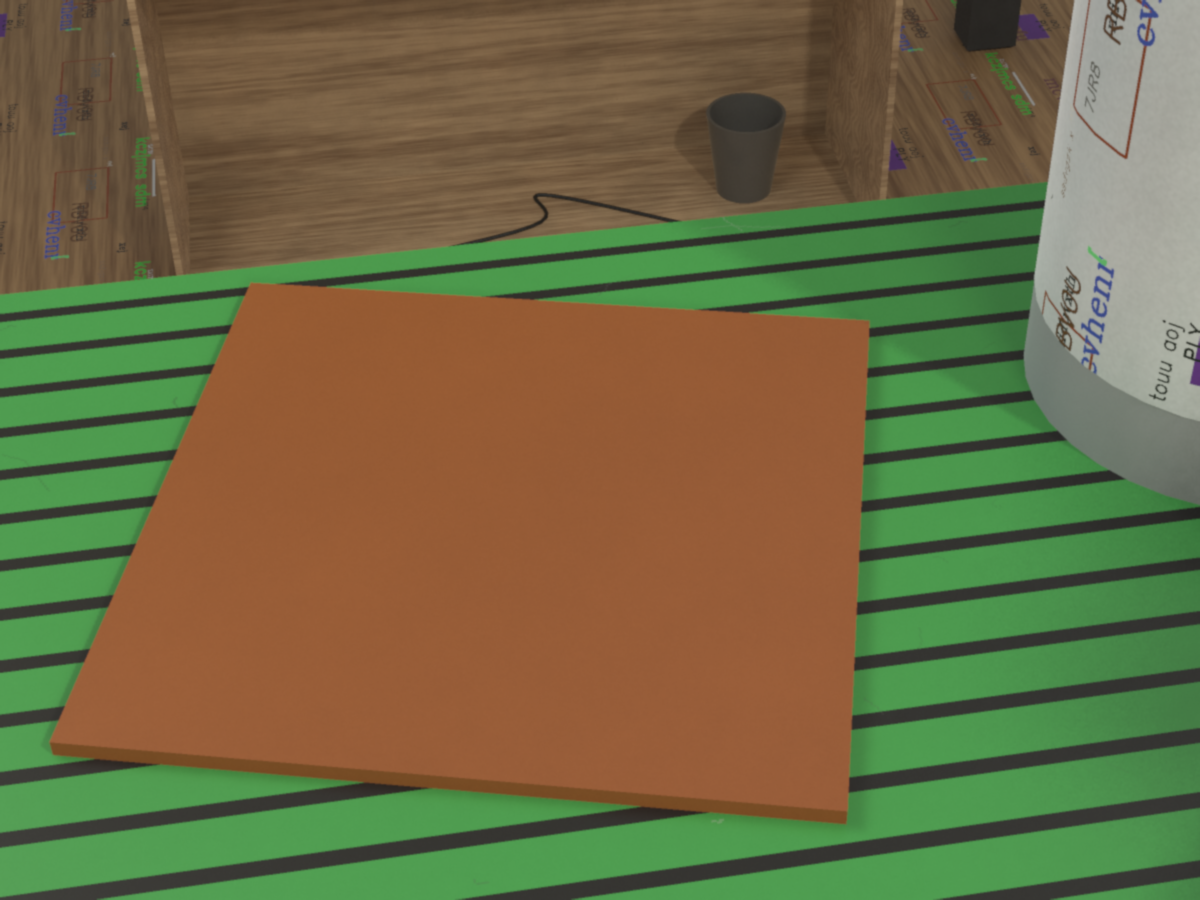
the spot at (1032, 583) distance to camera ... 11.4 in
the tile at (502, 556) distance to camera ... 11.5 in
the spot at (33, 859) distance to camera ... 10.1 in
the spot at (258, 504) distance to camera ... 11.9 in
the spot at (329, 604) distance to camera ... 11.2 in
